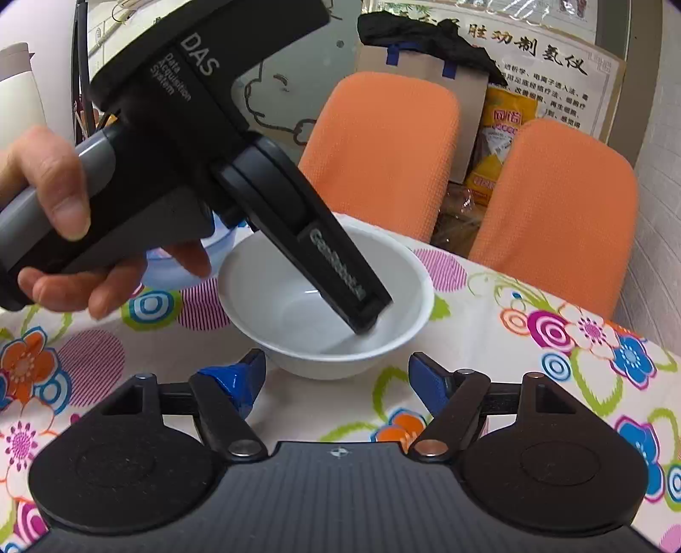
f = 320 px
distance pixel (x=127, y=169) and pixel (x=259, y=87)
Measure in centimetres.

153.3 cm.

Estimate the distance between the camera and pixel (x=178, y=237). Measure in centimetres.

11.3 cm.

Of the two, pixel (x=127, y=169) and pixel (x=404, y=121), which one is farther back?

Pixel (x=404, y=121).

